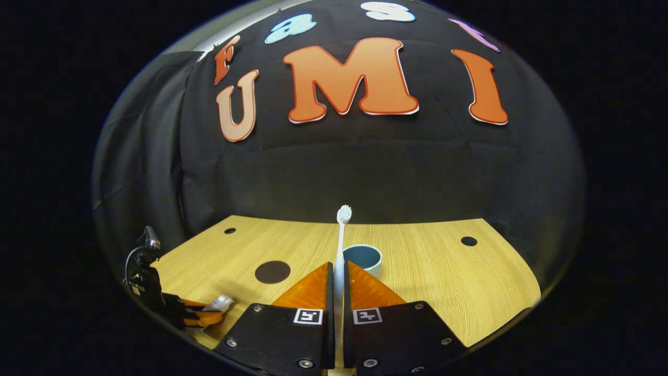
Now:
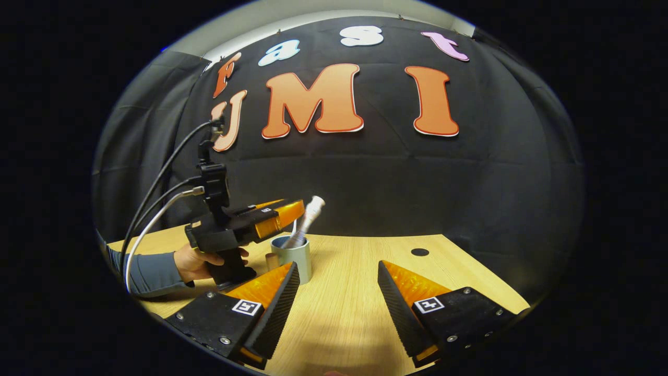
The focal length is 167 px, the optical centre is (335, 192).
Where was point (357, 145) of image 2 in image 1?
[410, 130]
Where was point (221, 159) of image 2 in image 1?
[239, 150]
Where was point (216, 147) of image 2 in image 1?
[230, 137]
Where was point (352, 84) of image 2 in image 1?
[398, 60]
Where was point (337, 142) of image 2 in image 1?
[387, 126]
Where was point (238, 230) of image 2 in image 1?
moved
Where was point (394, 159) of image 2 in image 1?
[448, 147]
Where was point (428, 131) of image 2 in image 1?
[482, 118]
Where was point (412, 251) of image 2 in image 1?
[462, 241]
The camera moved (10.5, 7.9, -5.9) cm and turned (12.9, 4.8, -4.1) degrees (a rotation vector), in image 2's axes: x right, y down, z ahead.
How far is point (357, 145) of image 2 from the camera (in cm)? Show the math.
Match in image 1: (410, 130)
Lens distortion: too large to triangulate
Depth by eye ≈ 47.6 cm
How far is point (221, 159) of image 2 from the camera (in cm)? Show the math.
Match in image 1: (239, 150)
Lens distortion: too large to triangulate
Depth by eye ≈ 60.2 cm
